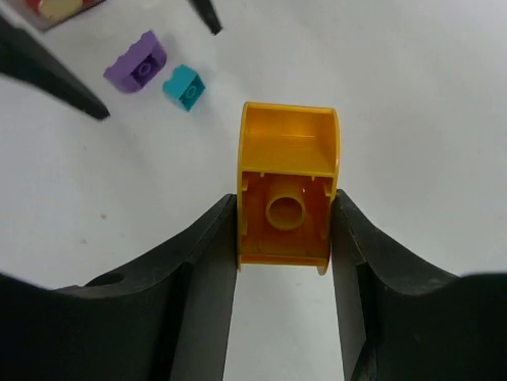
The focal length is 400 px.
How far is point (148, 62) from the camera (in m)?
0.395
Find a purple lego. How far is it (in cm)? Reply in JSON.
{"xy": [136, 68], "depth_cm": 38.6}
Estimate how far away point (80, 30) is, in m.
0.425
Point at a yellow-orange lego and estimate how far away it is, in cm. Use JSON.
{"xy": [288, 172], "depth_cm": 12.8}
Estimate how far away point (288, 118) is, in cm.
14.4
